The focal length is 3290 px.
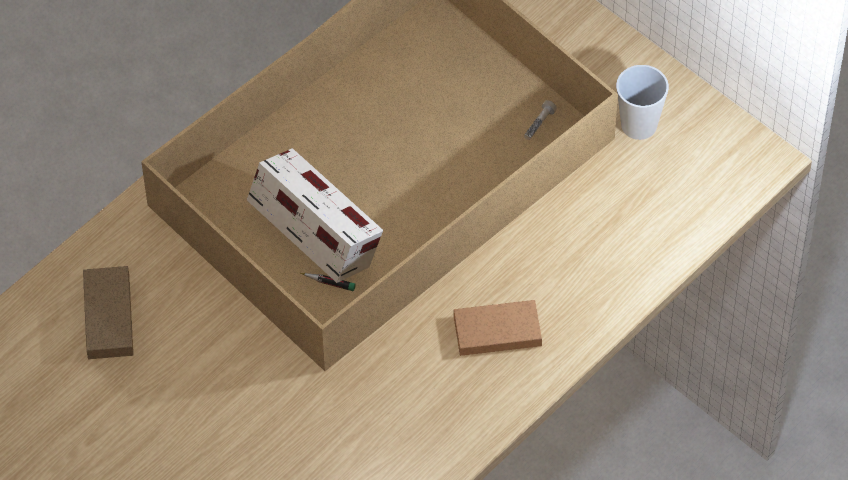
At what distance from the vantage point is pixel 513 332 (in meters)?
4.842

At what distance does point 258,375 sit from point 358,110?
19.30 inches

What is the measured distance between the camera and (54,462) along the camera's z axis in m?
4.756

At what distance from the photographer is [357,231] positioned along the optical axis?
485.9cm

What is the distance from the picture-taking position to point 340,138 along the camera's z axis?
5.052 metres

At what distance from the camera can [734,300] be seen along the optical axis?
5.514 metres

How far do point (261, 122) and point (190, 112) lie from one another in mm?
1179

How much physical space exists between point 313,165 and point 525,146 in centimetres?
32.6

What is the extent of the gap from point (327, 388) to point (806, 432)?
132.5 centimetres

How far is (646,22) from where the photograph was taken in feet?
16.805

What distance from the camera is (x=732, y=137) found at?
5.051 m

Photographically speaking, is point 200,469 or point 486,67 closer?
point 200,469

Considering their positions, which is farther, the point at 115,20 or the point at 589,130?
the point at 115,20

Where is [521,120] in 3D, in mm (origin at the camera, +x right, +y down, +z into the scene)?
(150, -184, 5067)

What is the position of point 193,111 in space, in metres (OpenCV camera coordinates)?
(-0.436, -0.243, 6.232)

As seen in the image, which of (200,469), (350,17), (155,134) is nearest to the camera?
(200,469)

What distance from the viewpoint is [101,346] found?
15.843 feet
